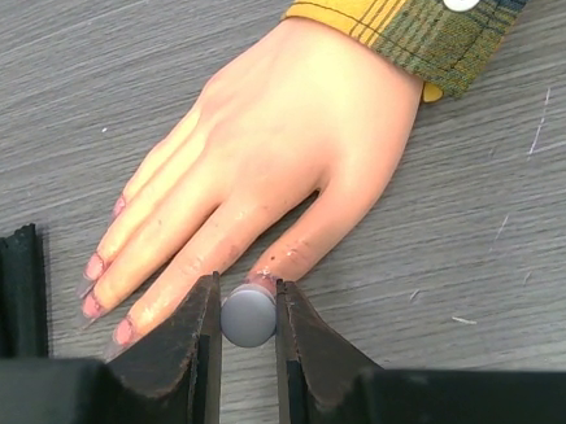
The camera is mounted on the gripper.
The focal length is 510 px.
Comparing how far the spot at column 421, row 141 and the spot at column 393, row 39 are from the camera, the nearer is the spot at column 393, row 39.
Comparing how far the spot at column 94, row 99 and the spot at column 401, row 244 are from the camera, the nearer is the spot at column 401, row 244.
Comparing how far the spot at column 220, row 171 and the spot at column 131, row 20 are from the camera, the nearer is the spot at column 220, row 171.
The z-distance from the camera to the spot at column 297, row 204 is 20.7 centimeters.
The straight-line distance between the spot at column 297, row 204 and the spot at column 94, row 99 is 12.2 centimeters.
